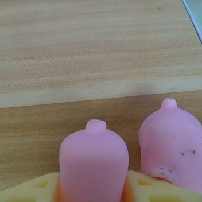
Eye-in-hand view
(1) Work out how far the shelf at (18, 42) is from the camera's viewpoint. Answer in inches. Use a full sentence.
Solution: The image puts the shelf at (18, 42) at a depth of 5.7 in.
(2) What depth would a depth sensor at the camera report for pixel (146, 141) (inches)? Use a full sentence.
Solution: The distance between the camera and pixel (146, 141) comes out to 3.9 in.
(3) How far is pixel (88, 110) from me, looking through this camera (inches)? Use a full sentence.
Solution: From the viewpoint of this photo, pixel (88, 110) is 4.9 in away.
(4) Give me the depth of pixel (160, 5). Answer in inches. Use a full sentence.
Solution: The estimated depth of pixel (160, 5) from the camera is 6.6 in.
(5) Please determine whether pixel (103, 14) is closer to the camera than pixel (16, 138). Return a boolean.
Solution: false
